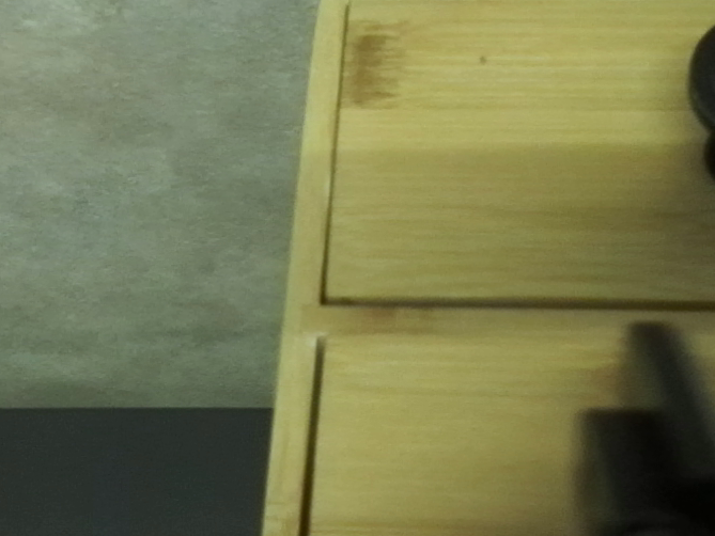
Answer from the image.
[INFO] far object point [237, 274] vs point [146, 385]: Point [146, 385].
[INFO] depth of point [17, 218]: 34.3 cm.
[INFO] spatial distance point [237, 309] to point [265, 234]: 5.1 cm.
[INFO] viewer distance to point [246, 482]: 46.7 cm.
